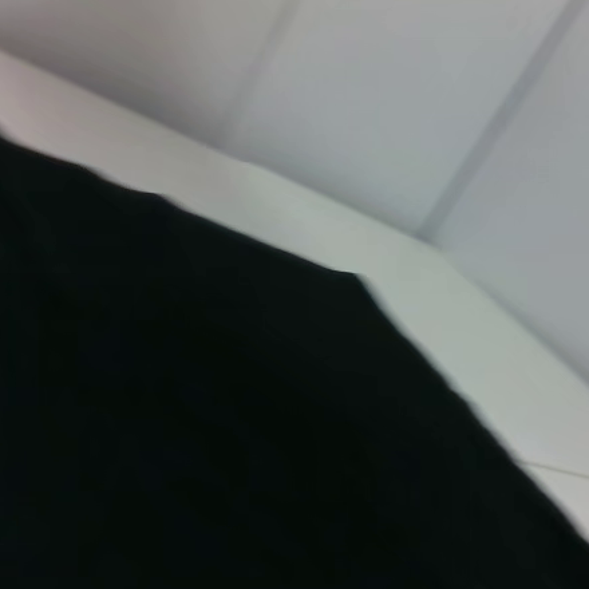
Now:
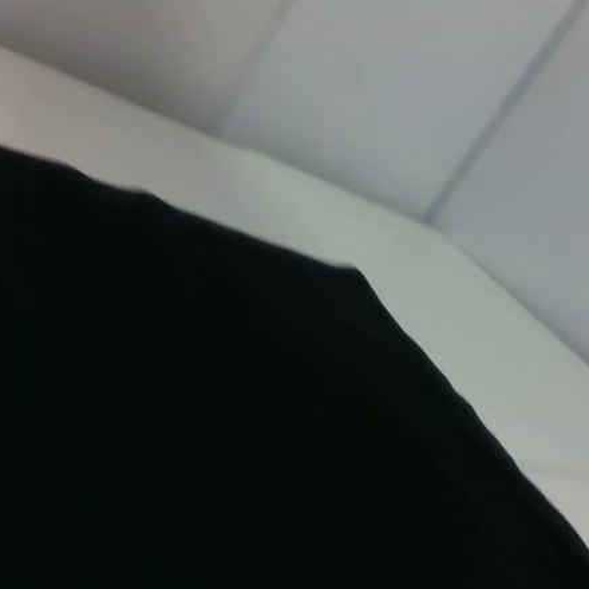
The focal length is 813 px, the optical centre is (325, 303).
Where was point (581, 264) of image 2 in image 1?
[571, 277]
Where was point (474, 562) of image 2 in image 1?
[479, 541]
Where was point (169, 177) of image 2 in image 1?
[178, 183]
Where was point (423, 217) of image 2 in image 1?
[418, 233]
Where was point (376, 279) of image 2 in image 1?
[377, 284]
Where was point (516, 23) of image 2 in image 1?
[508, 45]
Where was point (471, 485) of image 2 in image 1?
[474, 473]
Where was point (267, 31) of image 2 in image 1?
[270, 48]
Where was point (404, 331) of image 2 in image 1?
[405, 333]
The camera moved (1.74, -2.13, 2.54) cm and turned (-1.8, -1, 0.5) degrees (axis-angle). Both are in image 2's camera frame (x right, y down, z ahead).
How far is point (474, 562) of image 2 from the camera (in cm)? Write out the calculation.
Same point in image 1: (479, 541)
Lens distortion: small
With the camera's turn undone = (479, 541) rotated by (1.8, 1, -0.5) degrees = (494, 513)
Shift in y = 513 − 562 = -49 px
Pixels from centre = 513 − 303 = 210 px
Depth = (focal length × move down − pixels from centre × move ahead) ÷ shift = (813 × (-2.13) − 210 × 2.54) ÷ (-49) = (-1731.69 − 533.4) ÷ (-49) = -2265.09 ÷ (-49) = 46.2 cm
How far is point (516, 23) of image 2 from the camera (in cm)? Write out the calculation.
Same point in image 1: (508, 45)
Lens distortion: small
With the camera's turn undone = (508, 45) rotated by (1.8, 1, -0.5) degrees = (523, 14)
Shift in y = 14 − 23 = -9 px, too small to triangulate
Estimated depth ≈ 117.4 cm
